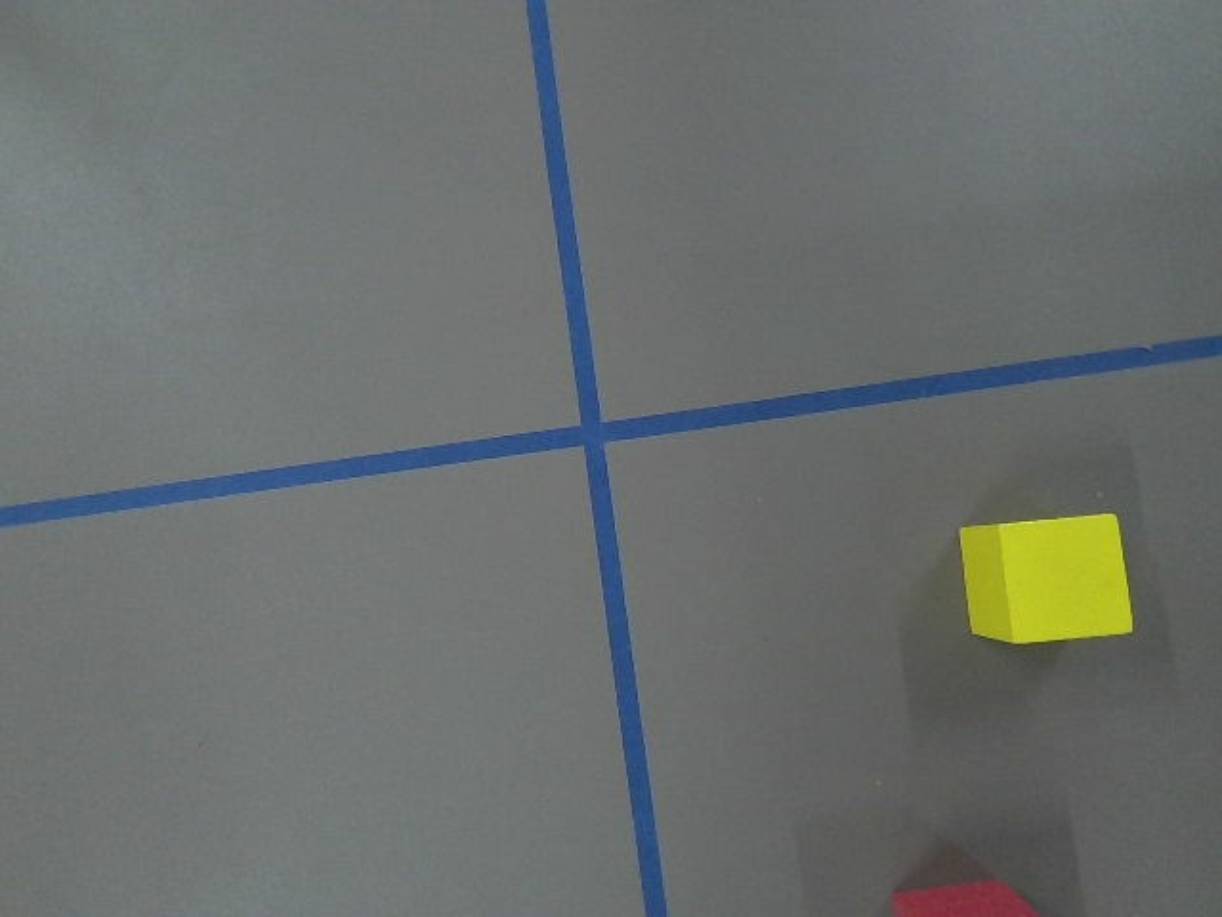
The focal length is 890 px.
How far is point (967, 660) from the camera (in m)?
0.41
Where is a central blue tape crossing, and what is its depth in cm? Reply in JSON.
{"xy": [548, 115], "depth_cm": 44.4}
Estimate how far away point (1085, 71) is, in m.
0.43
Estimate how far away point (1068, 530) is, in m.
0.36
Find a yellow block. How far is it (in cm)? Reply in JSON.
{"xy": [1045, 577], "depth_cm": 36.3}
